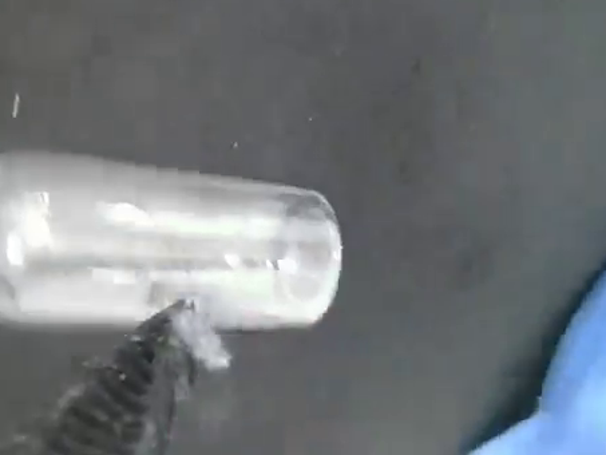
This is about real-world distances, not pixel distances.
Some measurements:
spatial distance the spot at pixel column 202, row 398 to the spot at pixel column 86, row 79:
121 mm
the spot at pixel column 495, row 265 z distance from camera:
259 mm
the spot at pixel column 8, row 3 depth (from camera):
144 mm
